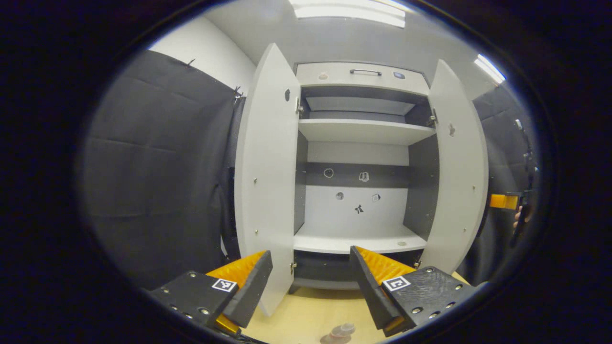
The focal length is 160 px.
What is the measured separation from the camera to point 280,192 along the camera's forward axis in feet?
1.164

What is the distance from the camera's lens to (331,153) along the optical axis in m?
0.709

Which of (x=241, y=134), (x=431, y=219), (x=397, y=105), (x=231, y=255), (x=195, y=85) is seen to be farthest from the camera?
(x=231, y=255)

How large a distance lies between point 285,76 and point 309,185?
547 millimetres

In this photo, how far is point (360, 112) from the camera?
0.664m

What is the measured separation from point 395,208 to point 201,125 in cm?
131.4

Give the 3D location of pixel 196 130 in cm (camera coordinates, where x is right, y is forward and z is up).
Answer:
(-73.8, 79.6, 34.1)

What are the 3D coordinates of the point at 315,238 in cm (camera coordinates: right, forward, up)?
(3.4, 54.0, -27.8)

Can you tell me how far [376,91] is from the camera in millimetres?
445

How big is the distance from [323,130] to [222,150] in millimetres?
857

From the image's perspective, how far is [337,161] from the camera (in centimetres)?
70.5

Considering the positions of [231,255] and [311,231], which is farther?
[231,255]

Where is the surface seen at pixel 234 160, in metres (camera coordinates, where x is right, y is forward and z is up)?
(-0.521, 1.019, 0.119)

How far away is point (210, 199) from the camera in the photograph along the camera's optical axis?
0.877 metres

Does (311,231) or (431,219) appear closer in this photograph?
(431,219)

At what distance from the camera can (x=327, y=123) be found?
1.541 ft

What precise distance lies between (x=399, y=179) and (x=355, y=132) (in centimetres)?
35.1

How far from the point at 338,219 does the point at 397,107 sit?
0.668 m

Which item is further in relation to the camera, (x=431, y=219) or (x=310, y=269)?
(x=310, y=269)

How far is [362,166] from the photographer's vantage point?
0.677 meters

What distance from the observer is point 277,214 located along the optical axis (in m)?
0.339

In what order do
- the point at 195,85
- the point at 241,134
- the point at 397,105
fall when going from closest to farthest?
the point at 241,134 < the point at 397,105 < the point at 195,85

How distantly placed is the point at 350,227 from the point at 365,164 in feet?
1.167
